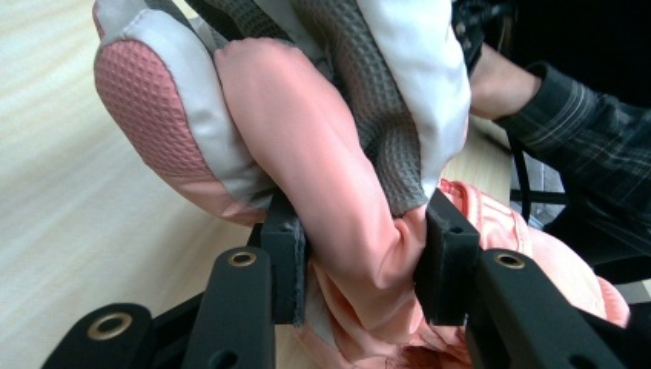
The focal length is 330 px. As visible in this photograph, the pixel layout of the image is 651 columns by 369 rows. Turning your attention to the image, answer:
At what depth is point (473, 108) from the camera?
0.32m

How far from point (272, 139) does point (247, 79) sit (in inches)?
0.53

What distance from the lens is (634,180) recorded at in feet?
1.02

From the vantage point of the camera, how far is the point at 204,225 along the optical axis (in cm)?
20.2

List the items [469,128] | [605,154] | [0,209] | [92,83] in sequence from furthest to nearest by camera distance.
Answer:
[469,128] > [605,154] > [92,83] > [0,209]

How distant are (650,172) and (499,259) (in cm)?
35.1

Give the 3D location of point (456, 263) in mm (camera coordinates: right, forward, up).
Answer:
(29, 74, -17)

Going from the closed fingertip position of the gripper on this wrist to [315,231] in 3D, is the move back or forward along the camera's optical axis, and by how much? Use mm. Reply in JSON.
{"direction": "back", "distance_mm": 34}

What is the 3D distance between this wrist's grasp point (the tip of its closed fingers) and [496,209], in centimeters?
6.6

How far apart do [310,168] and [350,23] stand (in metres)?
0.03

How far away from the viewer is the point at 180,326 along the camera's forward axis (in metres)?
0.06

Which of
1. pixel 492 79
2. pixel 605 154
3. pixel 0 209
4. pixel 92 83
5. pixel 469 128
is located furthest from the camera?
pixel 469 128

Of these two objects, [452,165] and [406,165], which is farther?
[452,165]

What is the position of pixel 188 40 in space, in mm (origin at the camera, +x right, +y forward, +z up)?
(-29, 70, 30)

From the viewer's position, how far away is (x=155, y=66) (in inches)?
2.56

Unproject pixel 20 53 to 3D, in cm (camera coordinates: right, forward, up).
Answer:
(-18.8, 20.4, 8.1)

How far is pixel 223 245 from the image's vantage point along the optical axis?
201 mm

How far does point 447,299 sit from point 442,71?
0.05 meters

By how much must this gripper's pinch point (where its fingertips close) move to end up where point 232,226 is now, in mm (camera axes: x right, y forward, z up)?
(-68, 96, -19)

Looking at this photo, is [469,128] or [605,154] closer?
[605,154]

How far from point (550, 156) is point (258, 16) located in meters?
0.36

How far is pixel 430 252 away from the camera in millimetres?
79

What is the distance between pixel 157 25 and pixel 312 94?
34 millimetres

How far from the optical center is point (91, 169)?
7.43 inches

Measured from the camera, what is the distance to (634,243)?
0.36 metres

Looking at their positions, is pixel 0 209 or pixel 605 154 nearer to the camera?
pixel 0 209

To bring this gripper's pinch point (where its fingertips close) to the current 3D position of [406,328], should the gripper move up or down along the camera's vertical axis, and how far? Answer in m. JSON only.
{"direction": "down", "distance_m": 0.033}
